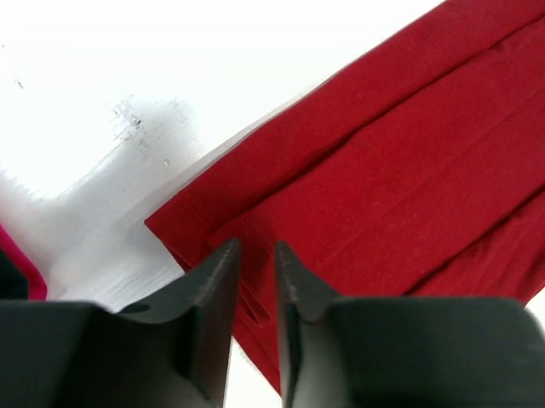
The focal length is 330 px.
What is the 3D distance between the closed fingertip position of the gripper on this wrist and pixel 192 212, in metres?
0.03

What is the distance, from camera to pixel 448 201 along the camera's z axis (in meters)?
0.22

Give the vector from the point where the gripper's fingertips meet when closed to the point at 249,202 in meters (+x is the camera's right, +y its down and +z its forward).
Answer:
(-0.004, -0.020, 0.012)

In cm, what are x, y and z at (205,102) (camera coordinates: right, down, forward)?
(-2.9, -4.8, 15.0)

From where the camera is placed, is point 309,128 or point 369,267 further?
point 369,267

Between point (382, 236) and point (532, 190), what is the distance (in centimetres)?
13.5

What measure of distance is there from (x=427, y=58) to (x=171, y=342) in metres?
0.19

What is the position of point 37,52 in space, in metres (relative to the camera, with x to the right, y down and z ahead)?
(-0.088, -0.060, 0.124)

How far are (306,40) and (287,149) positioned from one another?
5.2 centimetres

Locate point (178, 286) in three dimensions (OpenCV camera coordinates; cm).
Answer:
(-2.5, 2.1, 9.1)

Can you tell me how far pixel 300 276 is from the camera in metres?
0.10

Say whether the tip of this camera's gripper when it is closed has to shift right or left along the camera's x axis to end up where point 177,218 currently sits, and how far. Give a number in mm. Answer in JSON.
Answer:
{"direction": "left", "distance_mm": 36}

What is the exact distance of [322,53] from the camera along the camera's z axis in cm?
16.3

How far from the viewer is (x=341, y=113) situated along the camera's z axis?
0.558ft

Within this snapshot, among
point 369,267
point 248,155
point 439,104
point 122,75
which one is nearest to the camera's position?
point 122,75

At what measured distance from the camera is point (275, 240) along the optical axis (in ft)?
0.54

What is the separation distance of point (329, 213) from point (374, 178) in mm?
33

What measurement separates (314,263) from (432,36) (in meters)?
0.14

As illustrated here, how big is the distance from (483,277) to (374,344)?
0.26 m

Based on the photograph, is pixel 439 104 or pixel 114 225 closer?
pixel 114 225

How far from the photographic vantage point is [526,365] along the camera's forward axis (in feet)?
0.10

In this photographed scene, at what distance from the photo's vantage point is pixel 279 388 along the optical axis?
20.8 centimetres

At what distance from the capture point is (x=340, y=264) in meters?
0.20

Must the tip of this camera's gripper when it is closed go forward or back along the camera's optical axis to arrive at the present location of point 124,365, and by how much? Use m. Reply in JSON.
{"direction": "back", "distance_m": 0.103}

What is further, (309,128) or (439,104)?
(439,104)

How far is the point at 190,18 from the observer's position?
139 millimetres

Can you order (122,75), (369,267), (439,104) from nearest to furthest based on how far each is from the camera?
(122,75) < (439,104) < (369,267)
